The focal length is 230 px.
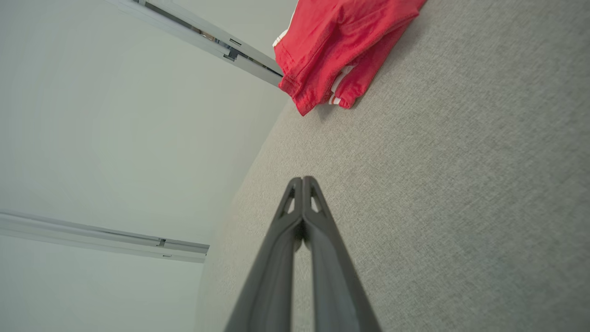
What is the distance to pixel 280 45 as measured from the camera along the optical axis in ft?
1.063

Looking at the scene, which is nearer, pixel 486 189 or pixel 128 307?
pixel 486 189

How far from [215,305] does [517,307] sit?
45.8 cm

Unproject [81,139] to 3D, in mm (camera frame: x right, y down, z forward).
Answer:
(-661, -77, 683)

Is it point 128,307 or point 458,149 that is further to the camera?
point 128,307

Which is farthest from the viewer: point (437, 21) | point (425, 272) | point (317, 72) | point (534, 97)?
point (317, 72)

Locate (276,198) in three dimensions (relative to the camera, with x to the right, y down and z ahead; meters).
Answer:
(-0.027, 0.050, 0.335)

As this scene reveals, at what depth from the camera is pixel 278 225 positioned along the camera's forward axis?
0.078m

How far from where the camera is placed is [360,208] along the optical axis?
0.203m

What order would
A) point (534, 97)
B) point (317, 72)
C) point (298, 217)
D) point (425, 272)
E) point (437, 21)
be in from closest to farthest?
point (298, 217) → point (534, 97) → point (425, 272) → point (437, 21) → point (317, 72)

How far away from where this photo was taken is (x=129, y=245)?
3.241 feet

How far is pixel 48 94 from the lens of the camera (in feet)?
1.956

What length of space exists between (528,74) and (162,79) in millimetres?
734

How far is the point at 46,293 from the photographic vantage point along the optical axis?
72.3 cm

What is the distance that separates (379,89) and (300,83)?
8.6cm

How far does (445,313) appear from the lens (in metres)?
0.135

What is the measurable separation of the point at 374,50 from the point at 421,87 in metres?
0.071

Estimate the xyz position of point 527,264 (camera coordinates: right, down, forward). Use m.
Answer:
(0.118, 0.051, 0.111)

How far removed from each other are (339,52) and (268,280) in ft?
0.717

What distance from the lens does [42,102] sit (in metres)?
0.604

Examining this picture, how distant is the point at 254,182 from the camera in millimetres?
452

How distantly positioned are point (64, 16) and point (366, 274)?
0.847 m

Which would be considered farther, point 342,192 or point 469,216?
point 342,192
